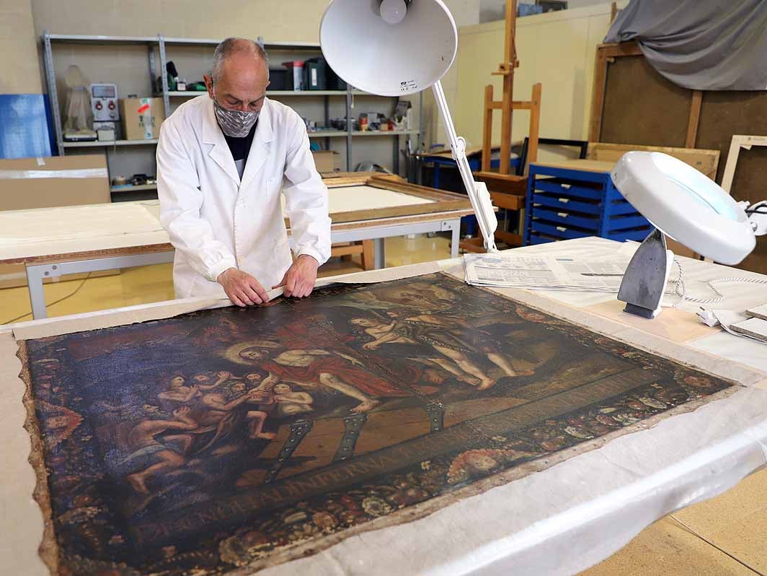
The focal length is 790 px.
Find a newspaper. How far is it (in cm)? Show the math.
Pixel: (546, 271)
Opposite edges: (465, 268), (624, 273)
Size in pixels = sqrt((624 - 465)^2 + (273 - 268)^2) = 159 px
Physical size: about 44.3 cm
Distance from the camera = focal length * physical size / size in pixels = 790 * 44.3 / 159 = 220.1 cm
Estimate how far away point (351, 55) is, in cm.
182.4
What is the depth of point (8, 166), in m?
4.578
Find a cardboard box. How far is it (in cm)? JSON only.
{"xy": [35, 194], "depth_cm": 465.0}
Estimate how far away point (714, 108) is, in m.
4.265
